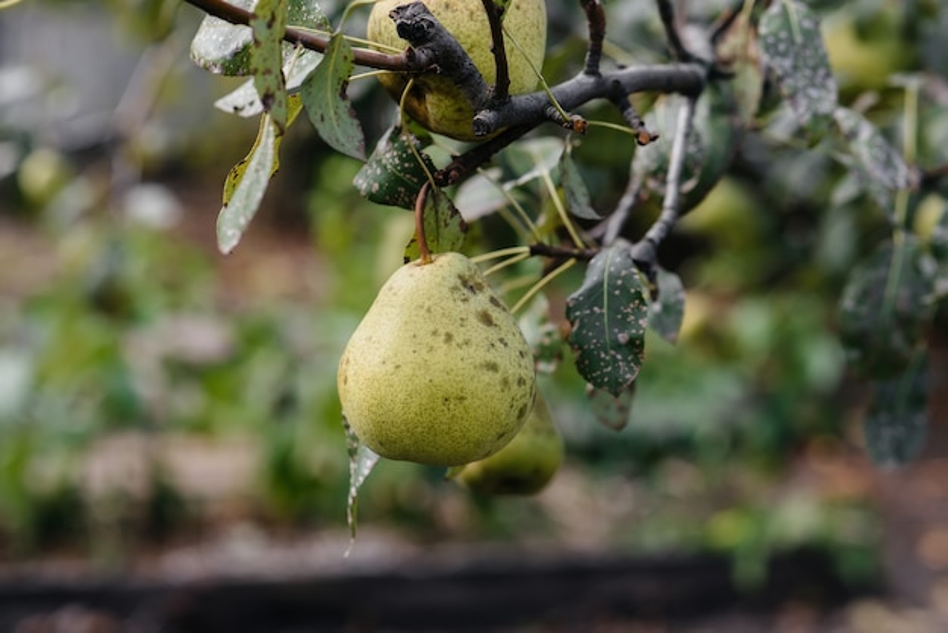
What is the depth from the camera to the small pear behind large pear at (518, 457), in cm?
102.2
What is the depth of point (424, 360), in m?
0.86
